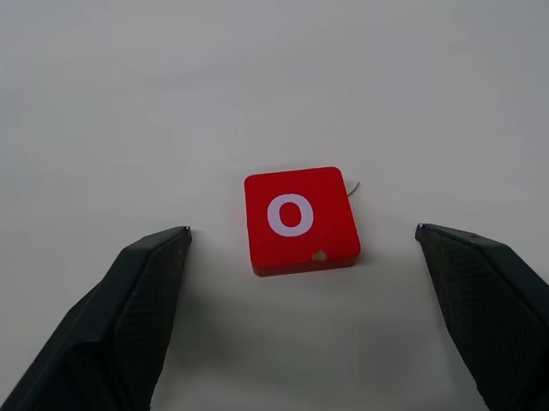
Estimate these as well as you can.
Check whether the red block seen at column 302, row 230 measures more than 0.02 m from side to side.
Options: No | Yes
Yes
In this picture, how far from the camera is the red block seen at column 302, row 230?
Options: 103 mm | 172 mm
103 mm
